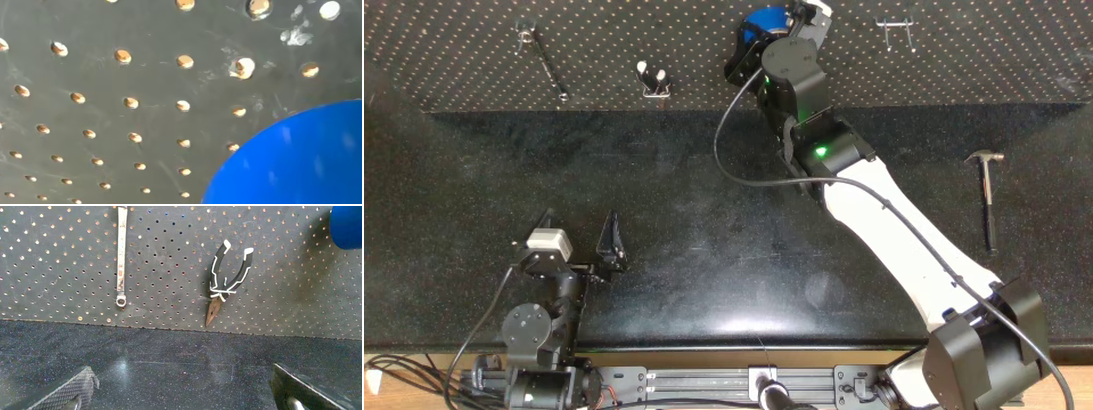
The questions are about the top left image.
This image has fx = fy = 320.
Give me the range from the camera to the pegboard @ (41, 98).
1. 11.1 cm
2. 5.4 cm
1.

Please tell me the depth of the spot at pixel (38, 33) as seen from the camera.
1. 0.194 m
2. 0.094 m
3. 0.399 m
2.

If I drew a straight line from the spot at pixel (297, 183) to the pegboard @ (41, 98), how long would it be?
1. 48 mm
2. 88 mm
2.

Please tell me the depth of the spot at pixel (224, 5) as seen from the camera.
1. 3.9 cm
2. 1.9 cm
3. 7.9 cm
3.

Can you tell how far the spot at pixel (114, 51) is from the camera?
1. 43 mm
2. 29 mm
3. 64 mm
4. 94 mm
4.

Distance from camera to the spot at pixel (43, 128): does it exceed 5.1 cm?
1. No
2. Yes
2.

